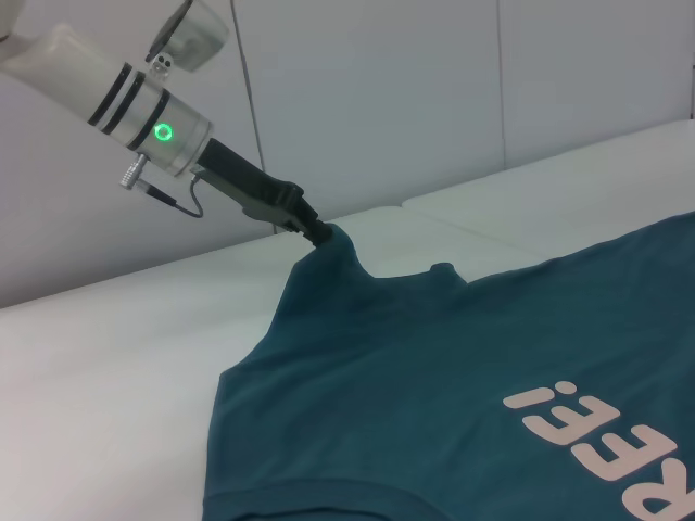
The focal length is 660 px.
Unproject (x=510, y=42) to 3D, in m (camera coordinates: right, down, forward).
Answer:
(0.232, -0.326, 0.979)

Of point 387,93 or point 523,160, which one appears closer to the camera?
point 387,93

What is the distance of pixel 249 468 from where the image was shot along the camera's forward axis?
0.410 metres

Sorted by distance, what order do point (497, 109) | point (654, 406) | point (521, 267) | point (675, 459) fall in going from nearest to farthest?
point (675, 459), point (654, 406), point (521, 267), point (497, 109)

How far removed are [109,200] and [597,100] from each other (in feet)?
2.517

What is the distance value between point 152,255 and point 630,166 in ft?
2.202

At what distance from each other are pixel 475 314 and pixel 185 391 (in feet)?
0.813

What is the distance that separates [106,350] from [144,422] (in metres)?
0.152

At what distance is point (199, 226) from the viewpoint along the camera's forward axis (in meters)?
0.863

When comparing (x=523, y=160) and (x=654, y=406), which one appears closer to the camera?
(x=654, y=406)

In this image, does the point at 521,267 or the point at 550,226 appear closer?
the point at 521,267

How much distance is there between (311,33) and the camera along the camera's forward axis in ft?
2.791

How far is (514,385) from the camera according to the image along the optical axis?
1.492 ft

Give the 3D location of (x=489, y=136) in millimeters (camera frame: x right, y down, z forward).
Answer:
(207, -195, 1011)

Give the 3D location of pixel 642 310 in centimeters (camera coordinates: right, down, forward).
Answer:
(23.2, 3.8, 53.5)

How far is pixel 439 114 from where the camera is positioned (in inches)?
37.93

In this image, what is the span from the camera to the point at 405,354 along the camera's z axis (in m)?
0.516

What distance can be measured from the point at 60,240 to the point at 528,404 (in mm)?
602

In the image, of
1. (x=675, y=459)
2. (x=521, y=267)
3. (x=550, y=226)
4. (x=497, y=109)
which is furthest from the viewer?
(x=497, y=109)

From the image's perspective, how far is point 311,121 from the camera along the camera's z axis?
884mm

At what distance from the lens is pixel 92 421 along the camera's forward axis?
1.625 ft

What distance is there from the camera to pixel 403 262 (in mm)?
722

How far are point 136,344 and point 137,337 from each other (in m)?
0.017
